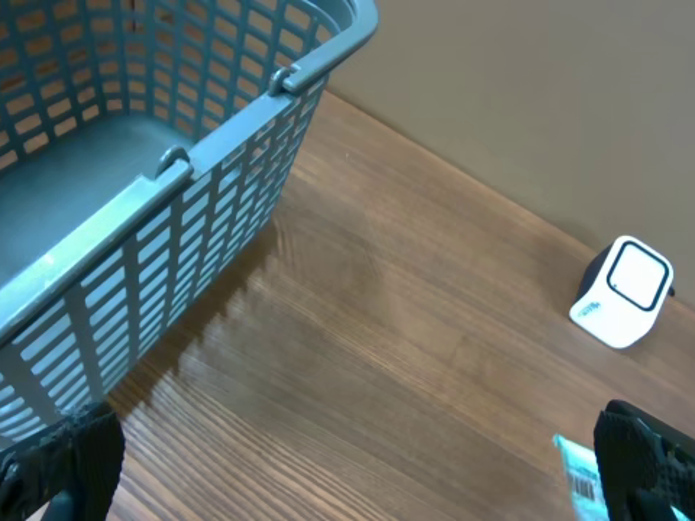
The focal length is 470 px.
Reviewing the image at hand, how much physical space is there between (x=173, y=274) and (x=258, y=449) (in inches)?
7.51

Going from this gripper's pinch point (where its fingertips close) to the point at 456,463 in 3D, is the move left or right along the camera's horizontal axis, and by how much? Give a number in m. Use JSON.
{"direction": "right", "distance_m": 0.107}

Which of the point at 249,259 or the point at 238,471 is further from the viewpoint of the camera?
the point at 249,259

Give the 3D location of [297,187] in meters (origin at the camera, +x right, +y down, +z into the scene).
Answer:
(-0.065, -0.096, 0.624)

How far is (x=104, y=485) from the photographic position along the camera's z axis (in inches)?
3.58

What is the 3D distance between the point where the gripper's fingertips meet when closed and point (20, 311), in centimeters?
13.5

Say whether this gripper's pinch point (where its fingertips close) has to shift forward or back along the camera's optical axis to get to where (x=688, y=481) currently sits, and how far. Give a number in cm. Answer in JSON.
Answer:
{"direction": "back", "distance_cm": 2.8}

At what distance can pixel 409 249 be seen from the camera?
0.61 m

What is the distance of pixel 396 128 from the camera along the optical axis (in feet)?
2.48

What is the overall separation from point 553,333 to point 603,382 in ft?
0.27

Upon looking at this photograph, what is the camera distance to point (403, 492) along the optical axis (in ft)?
1.43

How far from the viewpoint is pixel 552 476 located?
0.48m

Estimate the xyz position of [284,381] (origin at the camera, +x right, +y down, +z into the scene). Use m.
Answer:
(-0.062, 0.119, 0.466)

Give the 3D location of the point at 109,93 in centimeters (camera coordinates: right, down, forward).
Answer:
(-26.5, -18.6, 52.9)

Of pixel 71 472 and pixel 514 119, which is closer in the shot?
pixel 71 472

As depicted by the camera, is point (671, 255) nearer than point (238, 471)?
No

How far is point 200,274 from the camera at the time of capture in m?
0.40

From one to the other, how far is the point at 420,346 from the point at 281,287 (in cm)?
17.1

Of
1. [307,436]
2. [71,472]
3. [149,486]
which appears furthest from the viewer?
[307,436]

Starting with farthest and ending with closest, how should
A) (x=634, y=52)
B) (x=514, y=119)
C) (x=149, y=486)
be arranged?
(x=514, y=119), (x=634, y=52), (x=149, y=486)

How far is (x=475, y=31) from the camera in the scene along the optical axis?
0.60 meters

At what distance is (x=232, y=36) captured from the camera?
459mm

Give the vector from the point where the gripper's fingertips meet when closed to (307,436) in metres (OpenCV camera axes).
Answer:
(-0.040, 0.131, 0.347)

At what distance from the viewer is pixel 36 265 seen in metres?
0.17

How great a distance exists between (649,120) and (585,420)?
0.38 metres

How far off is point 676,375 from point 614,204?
0.25 m

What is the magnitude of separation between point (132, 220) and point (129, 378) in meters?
0.28
